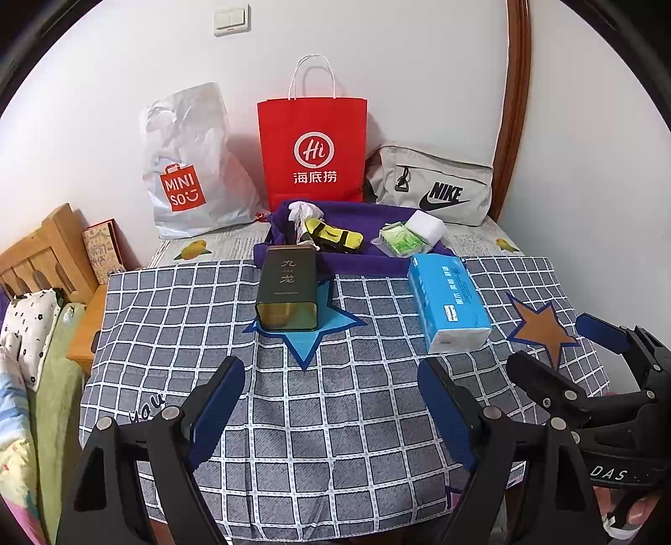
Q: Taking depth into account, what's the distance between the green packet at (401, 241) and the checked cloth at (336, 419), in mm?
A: ~333 mm
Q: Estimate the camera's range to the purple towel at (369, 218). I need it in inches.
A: The depth is 22.4 in.
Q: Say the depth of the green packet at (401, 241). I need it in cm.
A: It's 46.2 cm away.
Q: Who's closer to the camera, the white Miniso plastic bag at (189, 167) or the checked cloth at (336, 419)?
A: The checked cloth is closer to the camera.
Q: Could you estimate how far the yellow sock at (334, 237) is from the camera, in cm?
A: 46.2 cm.
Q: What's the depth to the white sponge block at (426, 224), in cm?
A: 47.0 cm from the camera.
